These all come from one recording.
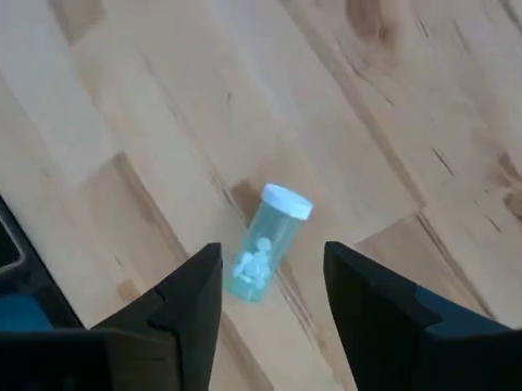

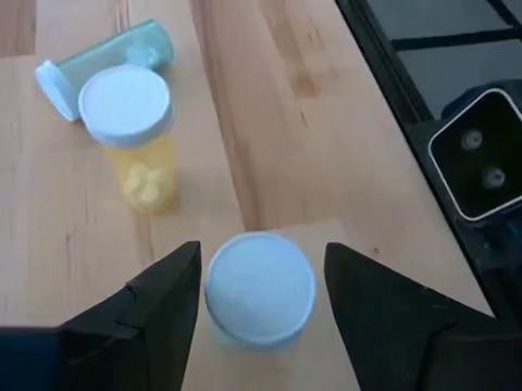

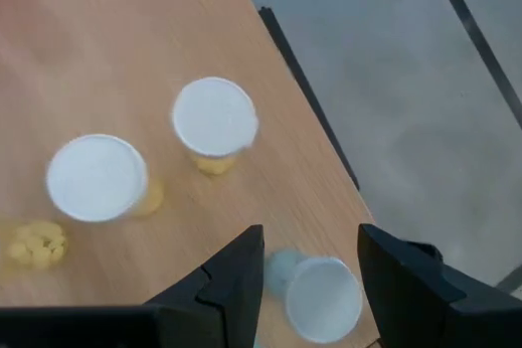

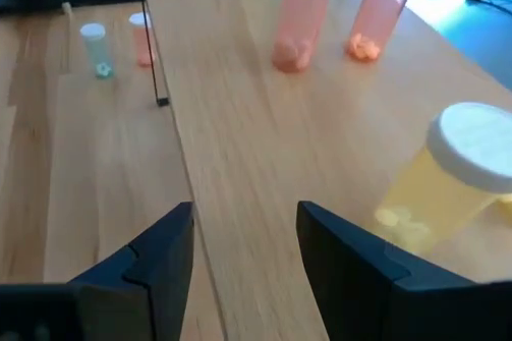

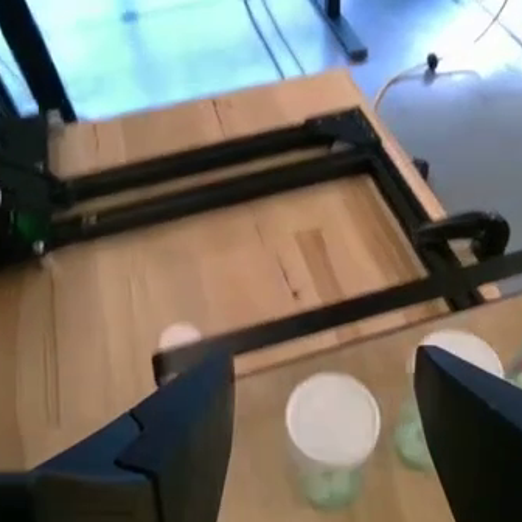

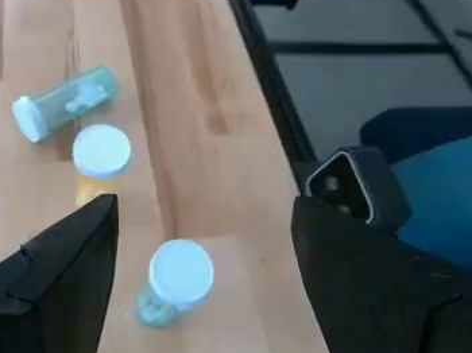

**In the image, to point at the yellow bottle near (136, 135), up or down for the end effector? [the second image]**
In the picture, up.

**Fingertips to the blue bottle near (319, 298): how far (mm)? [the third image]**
About 20 mm.

